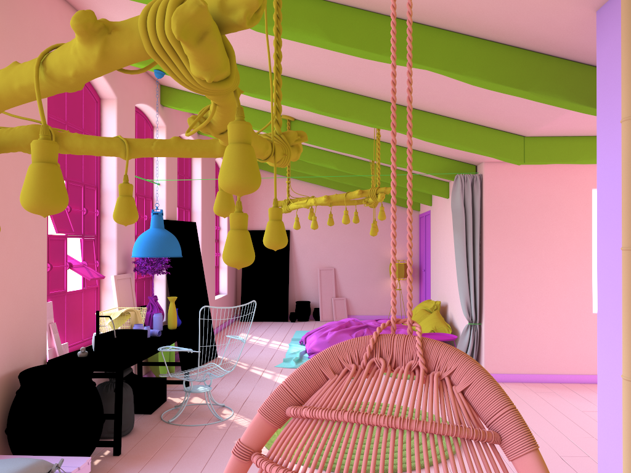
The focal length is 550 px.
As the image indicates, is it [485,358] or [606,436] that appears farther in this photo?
[485,358]

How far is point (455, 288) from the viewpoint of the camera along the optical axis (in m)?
9.07

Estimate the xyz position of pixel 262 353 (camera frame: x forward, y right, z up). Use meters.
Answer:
(9.22, -0.89, -1.86)

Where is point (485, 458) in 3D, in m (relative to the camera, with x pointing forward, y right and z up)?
(1.03, 0.32, -0.41)

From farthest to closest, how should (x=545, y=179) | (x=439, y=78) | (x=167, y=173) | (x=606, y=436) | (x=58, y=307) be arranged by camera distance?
(x=167, y=173)
(x=545, y=179)
(x=58, y=307)
(x=439, y=78)
(x=606, y=436)

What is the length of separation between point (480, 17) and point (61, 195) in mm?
2916

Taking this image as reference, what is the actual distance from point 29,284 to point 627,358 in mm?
4337

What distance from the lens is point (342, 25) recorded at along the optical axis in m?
3.66

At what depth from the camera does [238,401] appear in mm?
6344

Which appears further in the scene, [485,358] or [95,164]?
[485,358]

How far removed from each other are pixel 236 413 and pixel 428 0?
4484 mm

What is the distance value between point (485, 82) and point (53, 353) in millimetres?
4467

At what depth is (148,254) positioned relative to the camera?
559 centimetres

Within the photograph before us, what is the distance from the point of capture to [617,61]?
2.72 m

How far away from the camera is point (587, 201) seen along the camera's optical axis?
23.7 ft

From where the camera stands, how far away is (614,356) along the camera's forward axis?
2.75 m

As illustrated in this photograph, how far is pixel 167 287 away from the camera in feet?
26.7

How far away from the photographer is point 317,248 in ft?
44.0

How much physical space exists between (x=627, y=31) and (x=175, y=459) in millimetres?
4381

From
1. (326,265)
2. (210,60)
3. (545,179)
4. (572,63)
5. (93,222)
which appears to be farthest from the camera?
(326,265)

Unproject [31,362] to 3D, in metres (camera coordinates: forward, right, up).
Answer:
(4.58, -2.38, -1.00)

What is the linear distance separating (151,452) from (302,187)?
9293mm

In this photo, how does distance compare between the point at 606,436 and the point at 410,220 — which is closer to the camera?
the point at 410,220
